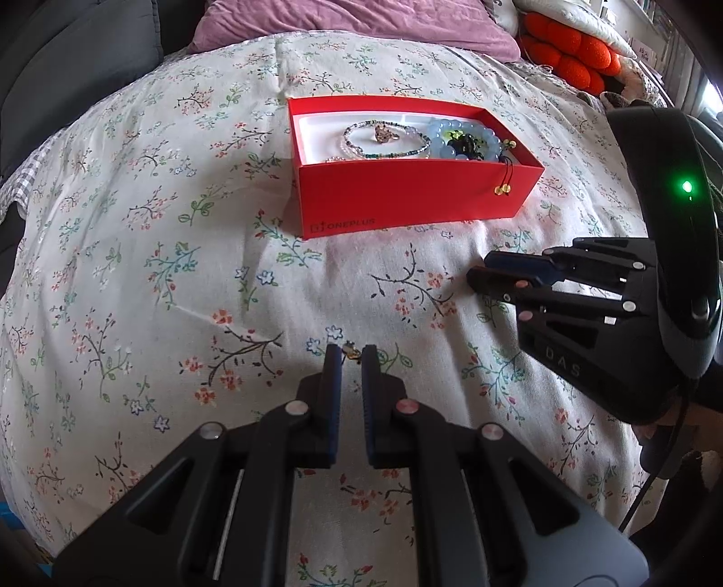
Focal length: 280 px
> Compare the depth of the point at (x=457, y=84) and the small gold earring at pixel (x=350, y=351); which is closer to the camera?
the small gold earring at pixel (x=350, y=351)
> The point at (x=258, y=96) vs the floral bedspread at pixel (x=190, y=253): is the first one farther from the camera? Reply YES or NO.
YES
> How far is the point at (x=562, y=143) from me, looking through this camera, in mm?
281 mm
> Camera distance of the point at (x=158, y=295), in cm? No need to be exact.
14 cm
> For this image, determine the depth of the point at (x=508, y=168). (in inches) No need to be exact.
6 in
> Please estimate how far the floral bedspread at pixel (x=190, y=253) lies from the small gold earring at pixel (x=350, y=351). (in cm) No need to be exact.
12 cm
